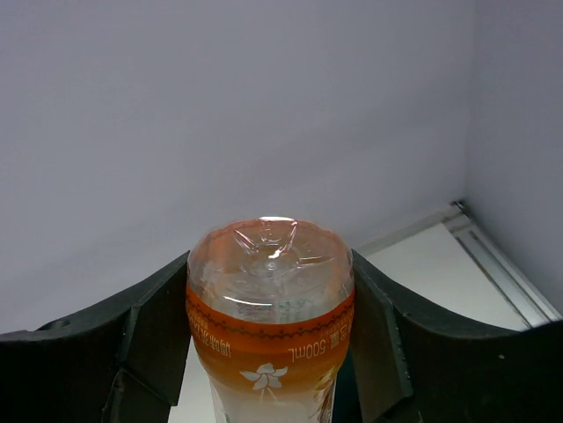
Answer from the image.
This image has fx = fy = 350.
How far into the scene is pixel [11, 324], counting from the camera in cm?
63.3

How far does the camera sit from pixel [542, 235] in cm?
53.0

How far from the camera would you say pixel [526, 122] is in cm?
45.8

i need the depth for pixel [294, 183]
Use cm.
56.4

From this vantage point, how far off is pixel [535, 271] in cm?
57.8

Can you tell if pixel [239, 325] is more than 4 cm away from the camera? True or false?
true

